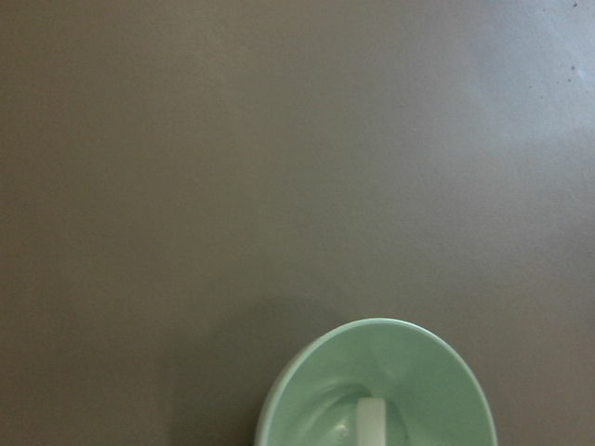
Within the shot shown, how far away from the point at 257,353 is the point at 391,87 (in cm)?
22.3

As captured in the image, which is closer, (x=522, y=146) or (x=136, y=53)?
(x=136, y=53)

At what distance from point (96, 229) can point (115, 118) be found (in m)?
0.068

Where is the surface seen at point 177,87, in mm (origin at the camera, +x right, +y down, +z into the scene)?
(-76, -87, 273)

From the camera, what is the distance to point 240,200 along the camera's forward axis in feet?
0.886

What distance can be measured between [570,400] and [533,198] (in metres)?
0.161

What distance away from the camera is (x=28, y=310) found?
216mm

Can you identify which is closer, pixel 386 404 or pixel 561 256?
pixel 386 404

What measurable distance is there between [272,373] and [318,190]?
0.393 feet

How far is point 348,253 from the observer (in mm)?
289

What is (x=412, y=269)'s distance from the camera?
0.304 m

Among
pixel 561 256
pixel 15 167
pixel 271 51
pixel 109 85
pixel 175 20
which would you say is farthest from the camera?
pixel 561 256

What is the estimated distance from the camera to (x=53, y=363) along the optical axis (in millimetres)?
214

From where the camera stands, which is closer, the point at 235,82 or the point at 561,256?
the point at 235,82

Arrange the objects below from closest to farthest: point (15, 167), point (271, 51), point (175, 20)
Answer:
point (15, 167), point (175, 20), point (271, 51)

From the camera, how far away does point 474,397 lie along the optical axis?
0.792ft

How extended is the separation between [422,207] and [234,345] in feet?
0.554

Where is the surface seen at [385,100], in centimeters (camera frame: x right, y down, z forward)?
(6.7, -9.6, 33.2)

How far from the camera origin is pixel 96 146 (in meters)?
0.246

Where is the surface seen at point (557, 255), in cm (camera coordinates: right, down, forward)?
(21.7, 2.5, 36.0)

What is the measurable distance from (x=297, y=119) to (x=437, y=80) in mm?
137

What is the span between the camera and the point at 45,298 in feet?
0.720

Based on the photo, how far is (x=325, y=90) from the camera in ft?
1.031
